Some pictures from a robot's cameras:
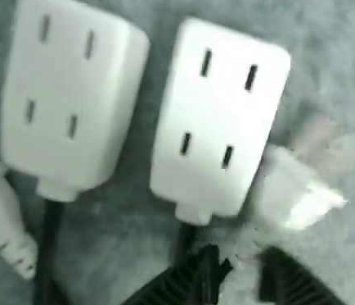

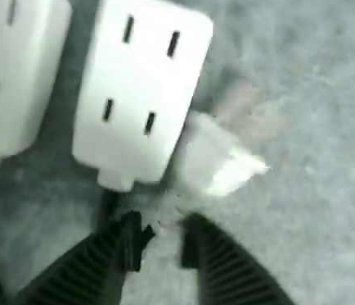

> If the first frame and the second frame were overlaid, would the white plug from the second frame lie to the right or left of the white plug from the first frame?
left
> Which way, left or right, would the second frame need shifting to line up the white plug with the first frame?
right
